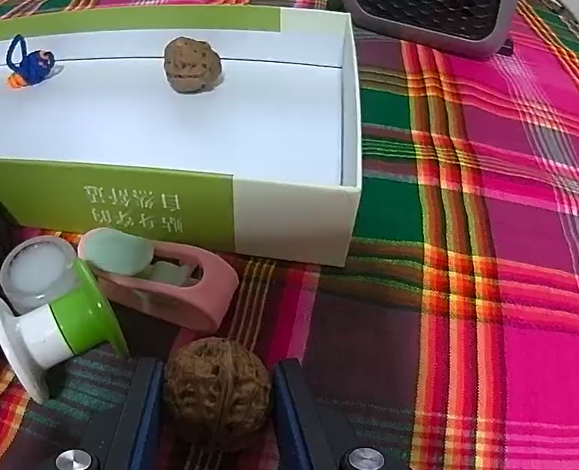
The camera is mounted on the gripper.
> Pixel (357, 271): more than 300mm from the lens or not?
Nope.
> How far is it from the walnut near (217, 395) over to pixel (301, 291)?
Just about 55mm.
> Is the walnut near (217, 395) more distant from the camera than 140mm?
Nope.
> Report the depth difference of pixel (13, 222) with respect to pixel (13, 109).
Looks like -62mm.
